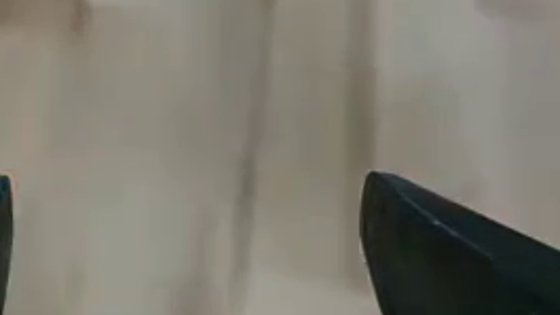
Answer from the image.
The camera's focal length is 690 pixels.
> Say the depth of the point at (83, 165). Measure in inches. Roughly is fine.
10 inches
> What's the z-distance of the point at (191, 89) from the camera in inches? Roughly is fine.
11 inches
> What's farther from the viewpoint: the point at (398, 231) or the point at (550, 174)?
the point at (550, 174)
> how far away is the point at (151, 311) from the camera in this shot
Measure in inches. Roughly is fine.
9 inches
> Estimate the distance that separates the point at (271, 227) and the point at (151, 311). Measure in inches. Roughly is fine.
2 inches
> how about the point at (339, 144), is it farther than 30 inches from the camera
no
